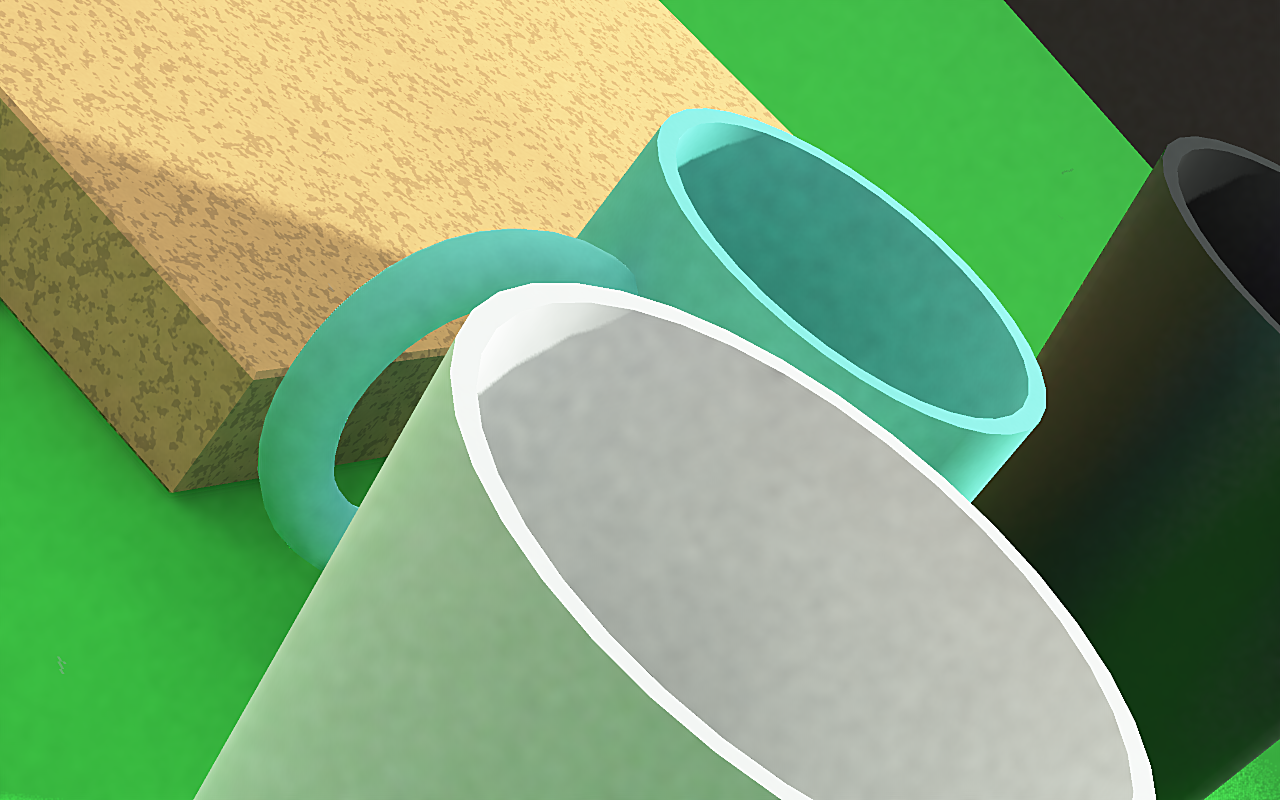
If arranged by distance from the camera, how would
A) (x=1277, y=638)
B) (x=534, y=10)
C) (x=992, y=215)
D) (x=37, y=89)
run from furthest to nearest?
1. (x=992, y=215)
2. (x=534, y=10)
3. (x=1277, y=638)
4. (x=37, y=89)

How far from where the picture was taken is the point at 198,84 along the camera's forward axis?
0.577m

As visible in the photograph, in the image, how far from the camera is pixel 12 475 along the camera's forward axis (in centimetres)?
50.6

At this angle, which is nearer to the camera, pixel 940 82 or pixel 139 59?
pixel 139 59

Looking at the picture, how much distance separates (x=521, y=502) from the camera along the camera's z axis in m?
0.399

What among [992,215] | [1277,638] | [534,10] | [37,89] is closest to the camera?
[37,89]

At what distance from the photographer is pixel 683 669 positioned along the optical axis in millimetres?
413

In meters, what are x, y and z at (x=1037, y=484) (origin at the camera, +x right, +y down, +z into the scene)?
(0.064, 0.014, 0.598)

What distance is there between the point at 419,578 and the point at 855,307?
0.661 ft

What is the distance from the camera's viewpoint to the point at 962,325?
53.0 cm

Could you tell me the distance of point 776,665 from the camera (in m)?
0.411

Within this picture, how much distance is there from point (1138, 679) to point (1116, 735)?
214 mm

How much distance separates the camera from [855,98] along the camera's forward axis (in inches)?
32.75

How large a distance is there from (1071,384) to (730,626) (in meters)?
0.196

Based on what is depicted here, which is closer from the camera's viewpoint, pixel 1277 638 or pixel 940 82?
pixel 1277 638

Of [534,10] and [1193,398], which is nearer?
[1193,398]

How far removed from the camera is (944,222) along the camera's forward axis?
2.641ft

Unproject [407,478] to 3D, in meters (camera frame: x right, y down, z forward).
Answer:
(-0.022, 0.007, 0.354)

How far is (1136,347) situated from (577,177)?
0.108 m

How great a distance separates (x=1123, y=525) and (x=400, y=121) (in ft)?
0.443

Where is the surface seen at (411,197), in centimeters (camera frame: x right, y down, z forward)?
(-3.6, -3.2, 59.2)

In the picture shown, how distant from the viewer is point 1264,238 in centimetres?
63.7

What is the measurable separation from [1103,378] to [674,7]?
0.792ft
